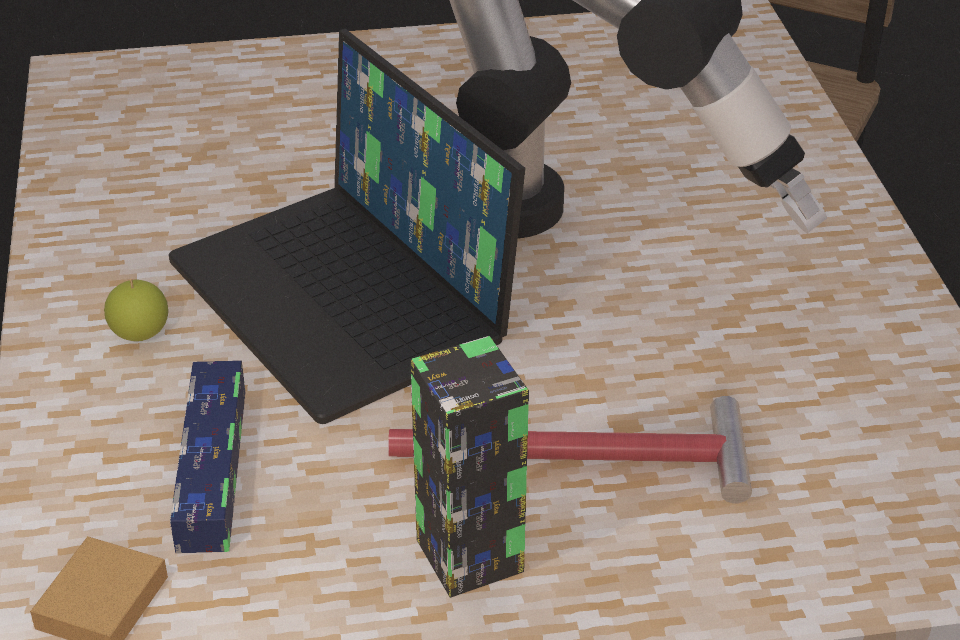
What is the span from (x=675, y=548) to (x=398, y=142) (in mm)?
511

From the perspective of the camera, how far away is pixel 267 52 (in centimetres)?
200.2

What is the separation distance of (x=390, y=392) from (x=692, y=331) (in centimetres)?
30.8

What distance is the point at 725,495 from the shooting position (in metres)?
1.399

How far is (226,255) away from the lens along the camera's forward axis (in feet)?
5.448

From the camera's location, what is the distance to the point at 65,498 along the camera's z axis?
140.9 cm

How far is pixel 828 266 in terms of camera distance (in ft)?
5.467

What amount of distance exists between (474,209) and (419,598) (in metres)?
0.397

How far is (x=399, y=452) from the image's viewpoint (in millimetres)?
1434

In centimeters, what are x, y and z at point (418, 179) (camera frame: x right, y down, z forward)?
(-6.1, -14.0, 160.1)

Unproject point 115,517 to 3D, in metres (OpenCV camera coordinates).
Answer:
(-0.315, 0.171, 1.391)

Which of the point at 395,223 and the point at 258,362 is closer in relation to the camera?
the point at 258,362

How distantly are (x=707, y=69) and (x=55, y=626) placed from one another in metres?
0.740

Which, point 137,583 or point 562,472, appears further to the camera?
point 562,472

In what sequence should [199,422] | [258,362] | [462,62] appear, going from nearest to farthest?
1. [199,422]
2. [258,362]
3. [462,62]

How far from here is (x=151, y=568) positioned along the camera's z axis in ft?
4.314

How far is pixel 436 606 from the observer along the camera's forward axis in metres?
1.315
